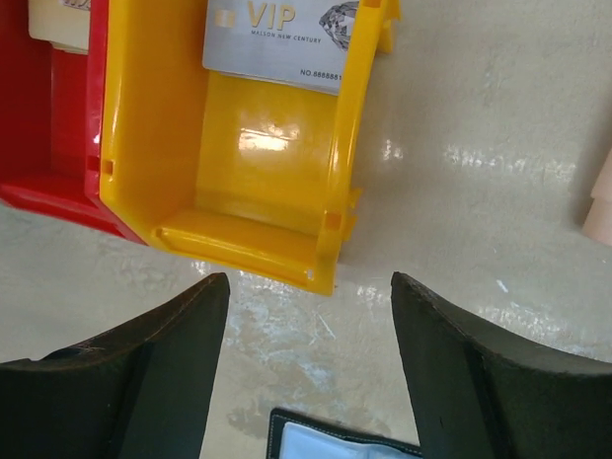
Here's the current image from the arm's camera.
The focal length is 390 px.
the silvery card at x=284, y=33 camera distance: 20.2 cm
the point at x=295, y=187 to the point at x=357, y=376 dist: 13.7 cm
